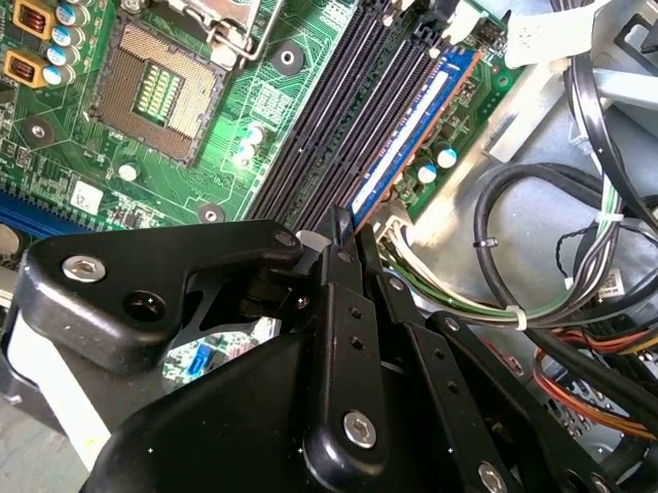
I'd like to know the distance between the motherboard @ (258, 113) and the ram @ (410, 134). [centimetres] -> 6
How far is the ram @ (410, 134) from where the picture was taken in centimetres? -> 15
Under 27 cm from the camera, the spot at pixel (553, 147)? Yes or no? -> yes
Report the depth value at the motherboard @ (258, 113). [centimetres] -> 16
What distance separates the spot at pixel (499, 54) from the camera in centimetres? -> 15
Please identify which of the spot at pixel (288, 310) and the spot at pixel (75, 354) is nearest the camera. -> spot at pixel (75, 354)
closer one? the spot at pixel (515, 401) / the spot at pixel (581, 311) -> spot at pixel (515, 401)
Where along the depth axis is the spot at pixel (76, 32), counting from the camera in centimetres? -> 15
